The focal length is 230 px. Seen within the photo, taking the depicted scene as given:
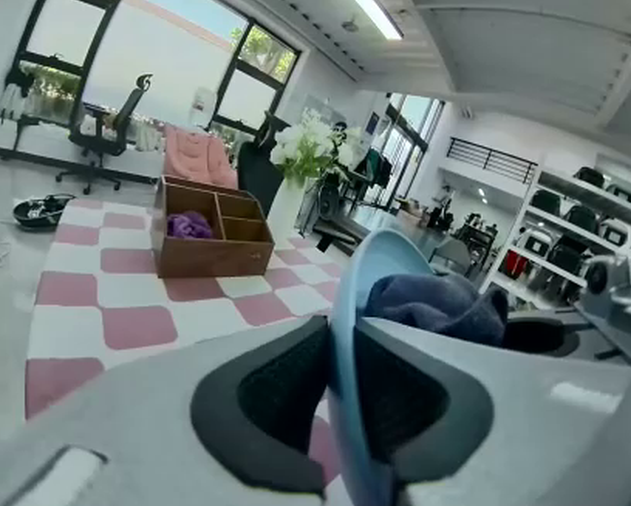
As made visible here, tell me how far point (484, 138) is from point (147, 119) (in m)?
5.439

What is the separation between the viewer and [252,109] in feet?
9.667

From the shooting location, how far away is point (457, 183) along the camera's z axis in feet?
13.078

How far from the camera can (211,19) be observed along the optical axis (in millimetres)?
1910

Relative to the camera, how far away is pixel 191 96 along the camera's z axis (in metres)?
2.365

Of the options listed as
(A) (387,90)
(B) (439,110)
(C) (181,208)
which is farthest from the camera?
(B) (439,110)

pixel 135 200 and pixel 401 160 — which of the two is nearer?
pixel 135 200

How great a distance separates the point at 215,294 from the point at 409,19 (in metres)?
2.982

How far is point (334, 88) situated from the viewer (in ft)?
10.765

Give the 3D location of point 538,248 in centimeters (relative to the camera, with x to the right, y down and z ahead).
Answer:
(218.4, 6.2, 174.4)

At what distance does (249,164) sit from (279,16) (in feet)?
10.036

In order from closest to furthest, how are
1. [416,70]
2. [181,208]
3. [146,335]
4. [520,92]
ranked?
[146,335], [181,208], [520,92], [416,70]

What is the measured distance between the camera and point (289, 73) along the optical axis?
2.927m

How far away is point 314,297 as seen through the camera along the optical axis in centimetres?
46.1

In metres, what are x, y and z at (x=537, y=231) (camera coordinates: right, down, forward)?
(2.228, -0.113, 1.776)

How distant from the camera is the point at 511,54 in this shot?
1.328 meters

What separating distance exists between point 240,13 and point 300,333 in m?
3.781

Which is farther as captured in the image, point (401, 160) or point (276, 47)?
point (401, 160)

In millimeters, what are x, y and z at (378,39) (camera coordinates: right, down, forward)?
(784, -2797, 2215)

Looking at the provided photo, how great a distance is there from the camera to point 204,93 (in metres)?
2.154

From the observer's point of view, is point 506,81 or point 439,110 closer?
point 506,81

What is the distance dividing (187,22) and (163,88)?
0.883 metres

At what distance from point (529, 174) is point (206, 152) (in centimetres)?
490.6
